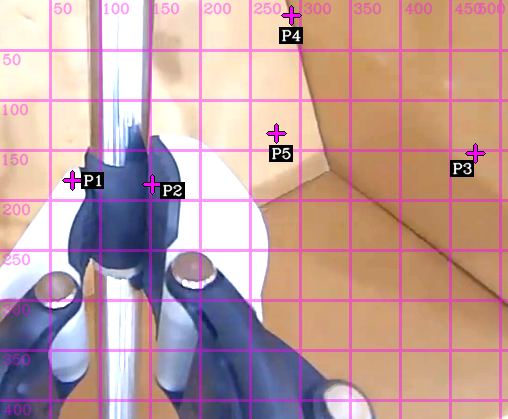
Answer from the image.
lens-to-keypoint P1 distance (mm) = 111
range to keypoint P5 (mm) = 248
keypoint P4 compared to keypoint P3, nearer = keypoint P3
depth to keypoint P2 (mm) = 110
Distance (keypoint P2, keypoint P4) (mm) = 138
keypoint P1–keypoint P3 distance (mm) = 124
